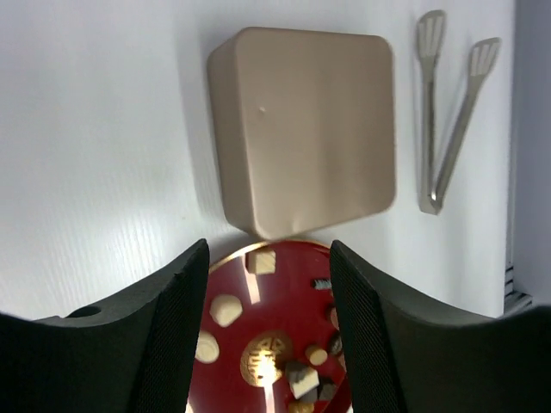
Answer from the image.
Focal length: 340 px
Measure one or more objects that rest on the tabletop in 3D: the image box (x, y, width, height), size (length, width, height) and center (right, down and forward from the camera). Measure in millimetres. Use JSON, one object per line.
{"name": "beige rectangular block", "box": [207, 28, 188, 212], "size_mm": [181, 179, 67], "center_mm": [31, -74, 350]}

